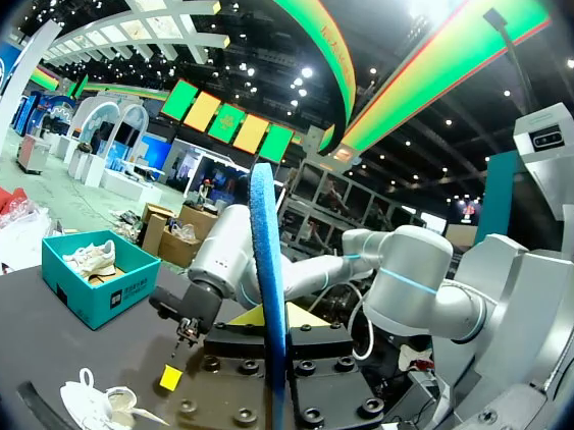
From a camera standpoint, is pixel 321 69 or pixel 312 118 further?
pixel 312 118

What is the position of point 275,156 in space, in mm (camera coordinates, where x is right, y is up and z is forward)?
(-375, 1962, 7050)

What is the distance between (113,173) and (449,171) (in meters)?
10.157

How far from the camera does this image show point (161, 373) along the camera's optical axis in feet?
1.163

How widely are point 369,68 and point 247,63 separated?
11.474ft

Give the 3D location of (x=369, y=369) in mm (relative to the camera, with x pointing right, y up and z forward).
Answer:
(894, -1649, 1757)

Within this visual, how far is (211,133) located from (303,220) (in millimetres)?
5868

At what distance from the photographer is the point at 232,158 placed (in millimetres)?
6885

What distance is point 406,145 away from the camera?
19.672 ft

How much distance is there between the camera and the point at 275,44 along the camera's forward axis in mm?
4156

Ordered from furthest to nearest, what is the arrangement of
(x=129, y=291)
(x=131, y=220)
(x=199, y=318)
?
(x=131, y=220) > (x=129, y=291) > (x=199, y=318)

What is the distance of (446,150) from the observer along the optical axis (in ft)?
16.740

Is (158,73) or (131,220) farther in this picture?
(158,73)

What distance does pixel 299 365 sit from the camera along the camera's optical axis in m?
0.069

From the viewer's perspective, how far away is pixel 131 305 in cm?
52.4

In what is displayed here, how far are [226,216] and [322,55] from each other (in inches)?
190.30

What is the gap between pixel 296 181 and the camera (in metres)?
2.275
